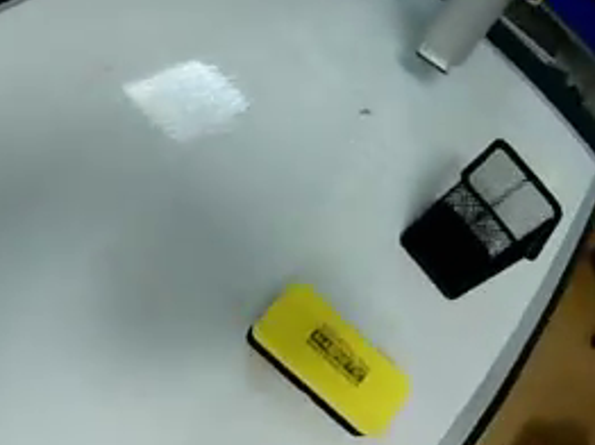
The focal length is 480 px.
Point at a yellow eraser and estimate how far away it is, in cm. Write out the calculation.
Location: (300, 334)
Edge pixels: (269, 306), (394, 416)
Size in the image = sqrt((394 - 269)**2 + (416 - 306)**2) = 167 px
Real size ~ 11.1 cm
Distance from the camera = focal length * real size / size in the image = 480 * 11.1 / 167 = 31.9 cm
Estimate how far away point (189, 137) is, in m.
0.370
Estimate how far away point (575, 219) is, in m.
0.459
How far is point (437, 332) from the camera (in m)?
0.359
